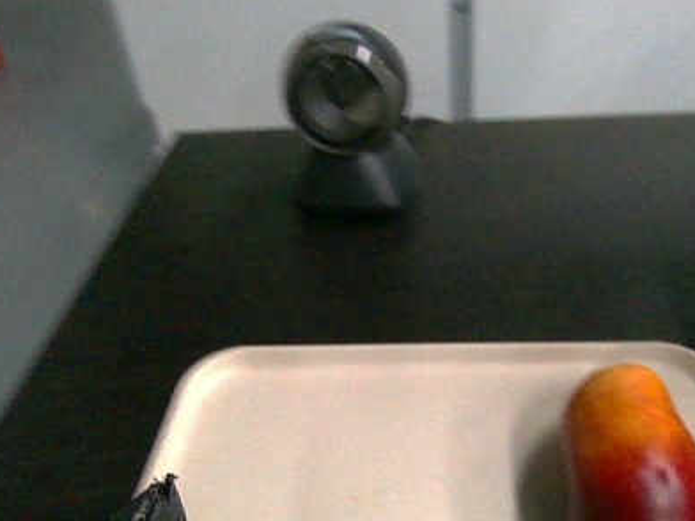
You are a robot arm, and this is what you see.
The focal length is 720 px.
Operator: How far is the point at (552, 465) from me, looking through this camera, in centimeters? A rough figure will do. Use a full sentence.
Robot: From the viewpoint of this photo, the point at (552, 465) is 34 centimeters away.
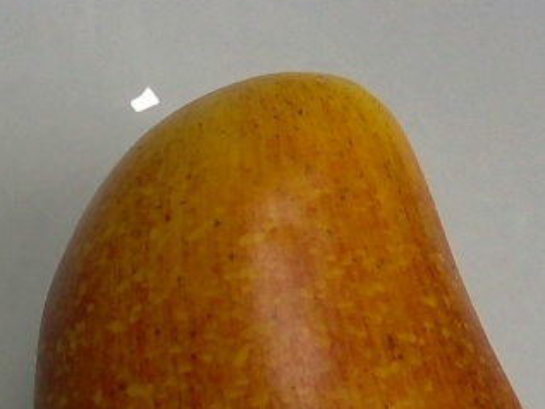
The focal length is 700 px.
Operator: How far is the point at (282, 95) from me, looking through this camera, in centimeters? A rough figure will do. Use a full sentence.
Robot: From the viewpoint of this photo, the point at (282, 95) is 8 centimeters away.
